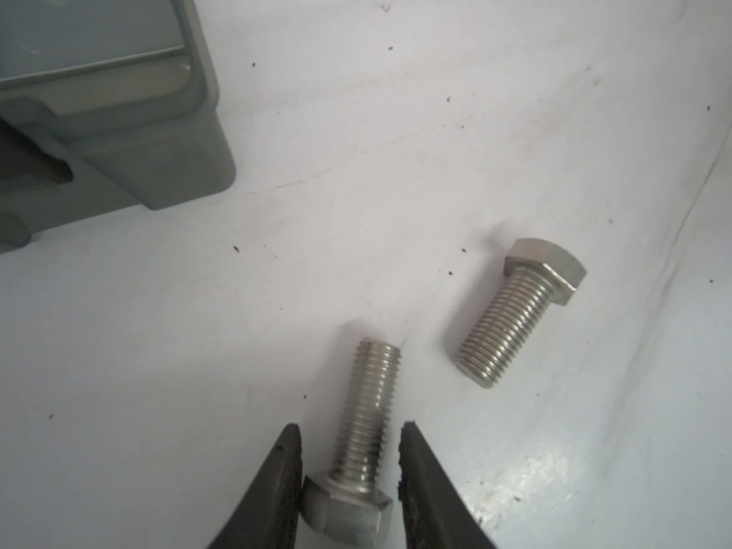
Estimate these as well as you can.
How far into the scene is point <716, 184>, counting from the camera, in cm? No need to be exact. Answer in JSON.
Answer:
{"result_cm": 15}
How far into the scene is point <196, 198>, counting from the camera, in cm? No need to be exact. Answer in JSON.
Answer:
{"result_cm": 11}
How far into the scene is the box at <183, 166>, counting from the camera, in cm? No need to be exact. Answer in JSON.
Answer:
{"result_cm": 9}
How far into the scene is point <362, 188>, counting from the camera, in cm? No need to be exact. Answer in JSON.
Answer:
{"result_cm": 12}
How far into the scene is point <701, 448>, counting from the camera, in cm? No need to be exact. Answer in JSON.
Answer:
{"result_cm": 12}
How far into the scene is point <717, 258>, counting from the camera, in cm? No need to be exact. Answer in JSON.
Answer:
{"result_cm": 14}
